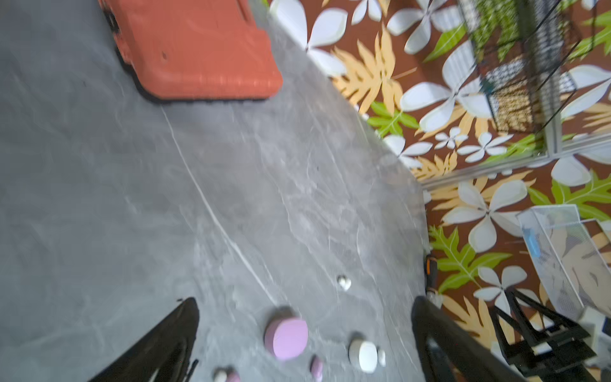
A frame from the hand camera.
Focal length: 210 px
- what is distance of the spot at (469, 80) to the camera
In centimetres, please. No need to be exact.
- 55 cm
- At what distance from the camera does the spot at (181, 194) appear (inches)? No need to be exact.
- 10 in
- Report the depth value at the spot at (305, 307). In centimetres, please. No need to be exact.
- 33 cm
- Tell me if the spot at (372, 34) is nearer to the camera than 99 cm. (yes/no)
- Yes
